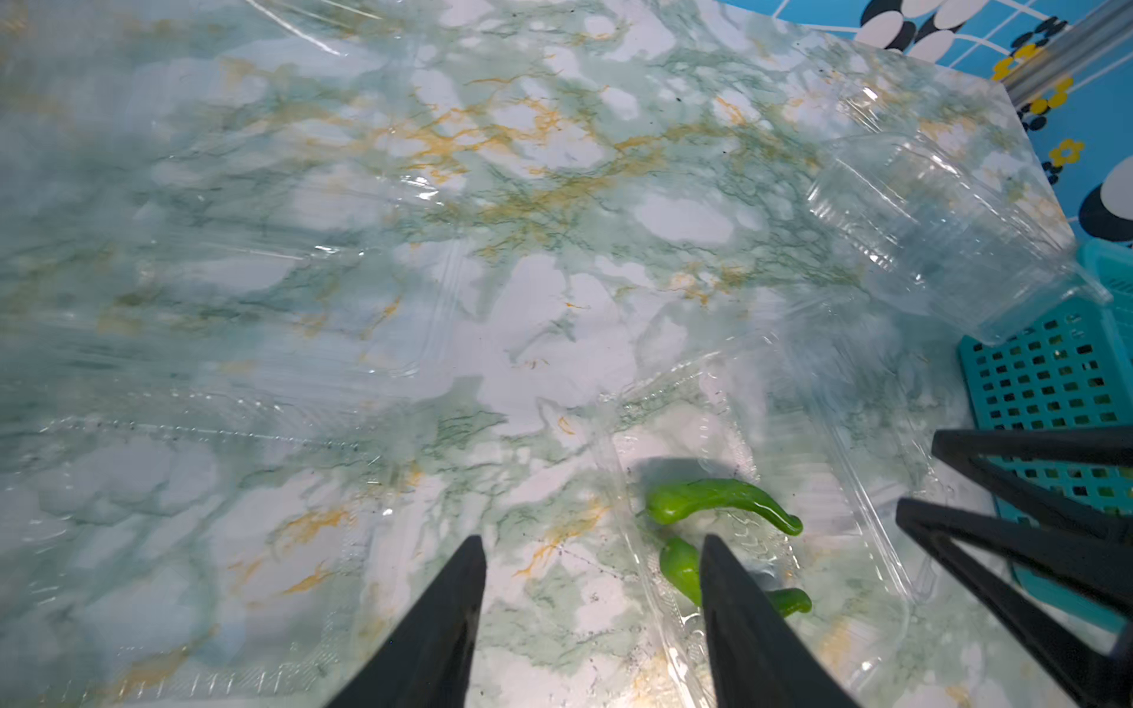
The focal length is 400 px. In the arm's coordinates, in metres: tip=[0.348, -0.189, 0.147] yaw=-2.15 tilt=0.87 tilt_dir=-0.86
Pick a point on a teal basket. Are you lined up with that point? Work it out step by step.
Teal basket: pixel (1056, 379)
Spot straight below the gripper: (507, 520)
Error right in the picture: about 0.368 m
Error up in the picture: about 0.079 m
Picture right, in the arm's axes = (cos(yaw), sin(yaw)) = (cos(-2.15), sin(-2.15)) = (-0.547, -0.837)
Picture up, in the arm's axes = (-sin(yaw), cos(yaw)) = (0.837, -0.547)
Move = error right * picture right + error up * picture up = 0.368 * (-0.547, -0.837) + 0.079 * (0.837, -0.547) = (-0.135, -0.351) m
Target = tip + move = (0.348, -0.189) + (-0.135, -0.351) = (0.213, -0.540) m
Distance to move = sqrt((-0.135)^2 + (-0.351)^2) = 0.376 m
Lined up (within 0.02 m)? 0.376 >= 0.02, so no
